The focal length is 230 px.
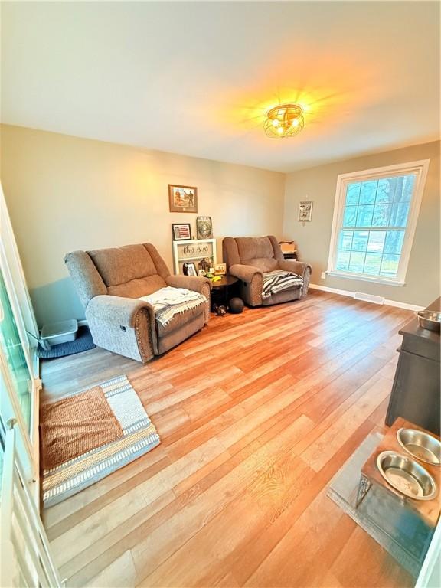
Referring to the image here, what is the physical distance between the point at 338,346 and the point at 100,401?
7.49 feet

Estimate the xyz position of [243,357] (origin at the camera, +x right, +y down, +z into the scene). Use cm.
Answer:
(22, 62, 222)

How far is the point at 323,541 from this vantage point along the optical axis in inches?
37.3

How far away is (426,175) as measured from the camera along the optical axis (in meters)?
2.99

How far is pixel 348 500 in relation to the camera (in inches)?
42.8

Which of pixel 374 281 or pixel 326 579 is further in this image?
pixel 374 281

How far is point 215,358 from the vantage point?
2.20 m

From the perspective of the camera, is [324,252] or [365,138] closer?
[365,138]

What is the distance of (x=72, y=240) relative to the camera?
2666 millimetres

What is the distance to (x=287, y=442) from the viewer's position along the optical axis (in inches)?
53.9

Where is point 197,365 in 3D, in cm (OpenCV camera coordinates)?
(-22, 67, 211)

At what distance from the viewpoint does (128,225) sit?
301 cm

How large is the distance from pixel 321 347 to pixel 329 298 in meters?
1.79

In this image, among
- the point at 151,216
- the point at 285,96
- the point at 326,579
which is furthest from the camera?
the point at 151,216

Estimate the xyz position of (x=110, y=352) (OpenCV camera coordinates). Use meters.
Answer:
(-1.14, 0.61, 2.35)

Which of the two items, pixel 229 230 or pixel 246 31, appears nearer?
pixel 246 31

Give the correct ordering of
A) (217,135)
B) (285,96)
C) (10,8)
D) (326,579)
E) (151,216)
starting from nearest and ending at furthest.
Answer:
(326,579) < (10,8) < (285,96) < (217,135) < (151,216)

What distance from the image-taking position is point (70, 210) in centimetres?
260

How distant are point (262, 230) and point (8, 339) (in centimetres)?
418

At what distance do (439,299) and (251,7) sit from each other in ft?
7.03

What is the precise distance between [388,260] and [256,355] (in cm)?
287

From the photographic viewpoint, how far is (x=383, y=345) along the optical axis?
7.90ft

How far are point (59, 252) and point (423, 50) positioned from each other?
11.4 feet
